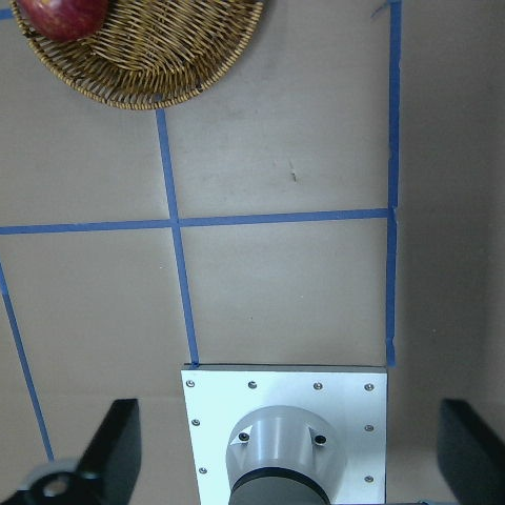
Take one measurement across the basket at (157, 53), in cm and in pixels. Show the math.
Real size: about 19.9 cm
Edge pixels: (37, 54), (239, 54)
Size in the image = 239 - 37 = 202 px
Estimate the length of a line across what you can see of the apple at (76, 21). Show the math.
Real size: about 6.4 cm
Edge pixels: (29, 21), (103, 21)
Size in the image = 103 - 29 = 74 px
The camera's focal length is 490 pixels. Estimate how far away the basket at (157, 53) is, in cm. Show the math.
Depth = focal length * real size / size in the image = 490 * 19.9 / 202 = 48.3 cm
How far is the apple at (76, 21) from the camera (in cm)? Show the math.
Depth = focal length * real size / size in the image = 490 * 6.4 / 74 = 42.4 cm
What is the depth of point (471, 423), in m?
0.122
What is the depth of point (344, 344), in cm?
57.1
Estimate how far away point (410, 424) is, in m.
0.592
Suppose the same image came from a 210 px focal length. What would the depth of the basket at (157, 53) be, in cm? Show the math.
Depth = focal length * real size / size in the image = 210 * 19.9 / 202 = 20.7 cm
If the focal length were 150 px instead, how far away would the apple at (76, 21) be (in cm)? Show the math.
Depth = focal length * real size / size in the image = 150 * 6.4 / 74 = 13.0 cm
